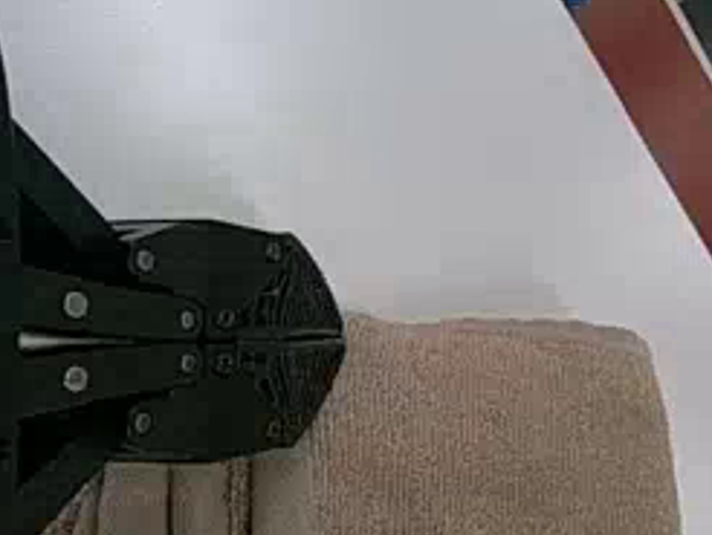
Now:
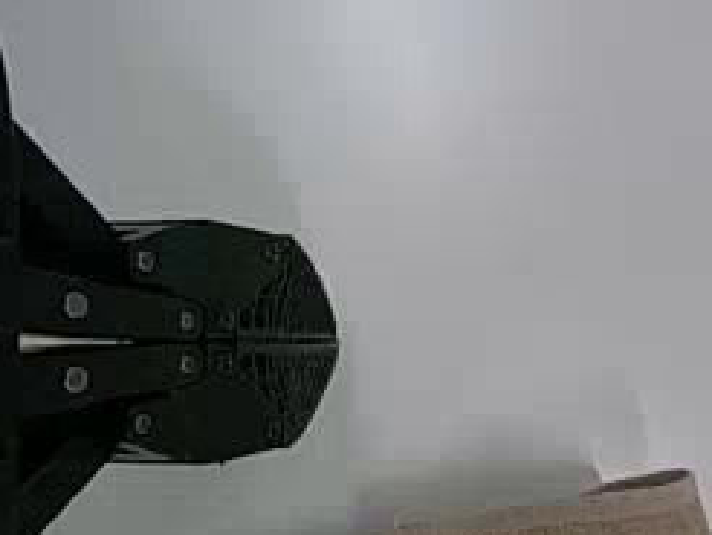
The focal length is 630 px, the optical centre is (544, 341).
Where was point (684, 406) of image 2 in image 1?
[489, 181]
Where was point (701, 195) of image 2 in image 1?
out of view
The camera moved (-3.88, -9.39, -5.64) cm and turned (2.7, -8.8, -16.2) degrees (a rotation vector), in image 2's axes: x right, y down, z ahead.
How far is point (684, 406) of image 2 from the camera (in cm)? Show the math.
Match in image 1: (489, 181)
Lens distortion: small
Without the rotation = (489, 181) rotated by (-2.7, 8.8, 16.2) degrees = (627, 216)
Parallax in y = 216 - 406 = -190 px
Pixels from centre = 216 - 341 = -125 px
Depth = (focal length · move down - pixels from centre · move ahead) / parallax = (630 · (-9.39) - (-125) · (-5.64)) / (-190) = (-5915.7 - 705) / (-190) = -6620.7 / (-190) = 34.8 cm
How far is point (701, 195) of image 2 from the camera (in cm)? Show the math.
Match in image 1: out of view, so can't triangulate
Estimated depth ≈ 37.5 cm
